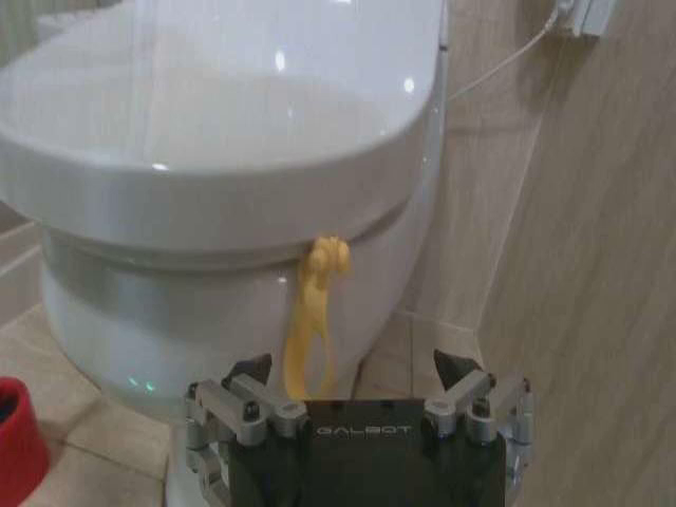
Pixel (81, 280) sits 20.5 centimeters from the camera.
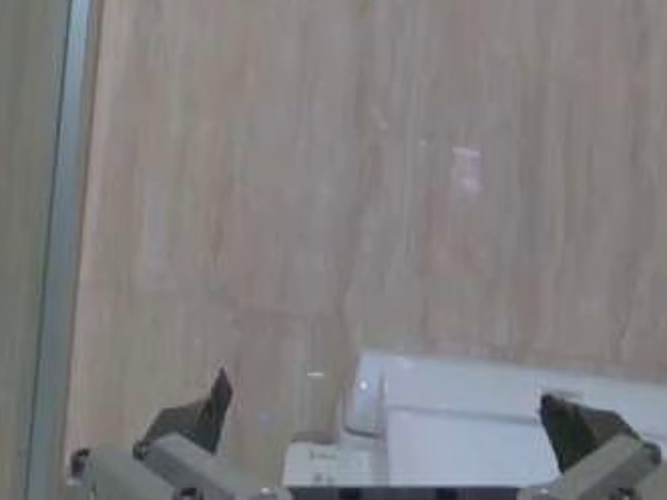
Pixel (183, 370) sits 82.7 centimeters from the camera.
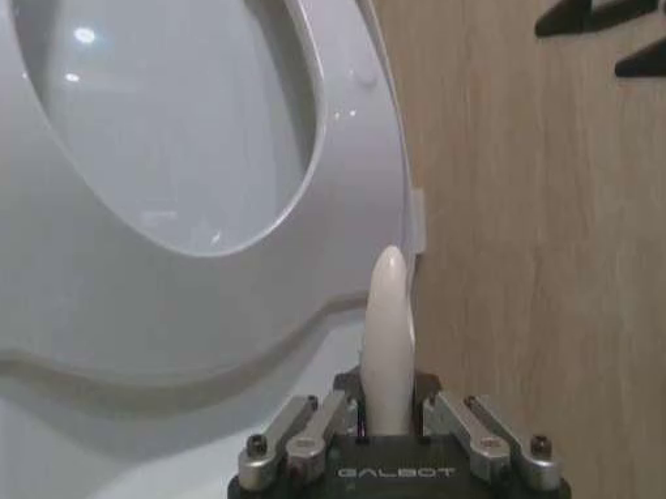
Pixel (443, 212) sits 70.1 centimeters from the camera.
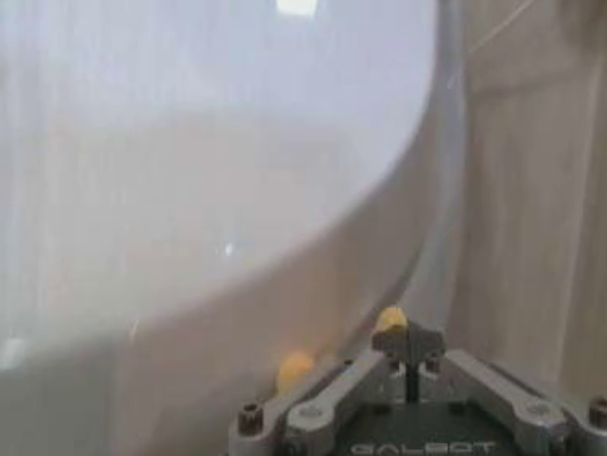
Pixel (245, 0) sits 41.6 centimeters from the camera.
